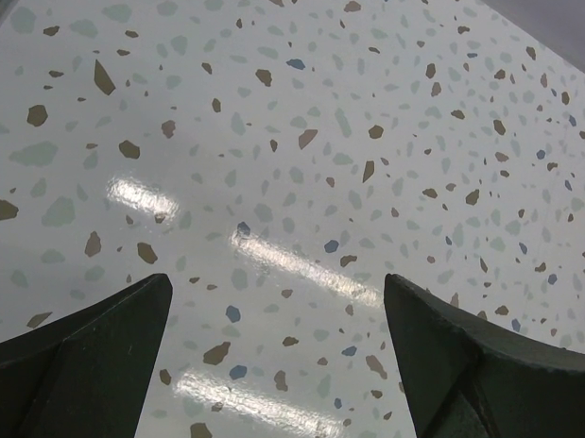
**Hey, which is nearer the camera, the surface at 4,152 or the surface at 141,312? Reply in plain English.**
The surface at 141,312, by the look of it.

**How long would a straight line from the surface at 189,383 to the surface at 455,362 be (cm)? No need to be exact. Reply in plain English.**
~28 cm

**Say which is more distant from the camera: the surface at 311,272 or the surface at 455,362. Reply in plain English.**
The surface at 311,272 is the more distant one.

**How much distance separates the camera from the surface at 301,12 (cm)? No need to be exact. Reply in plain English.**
Its depth is about 39 cm.

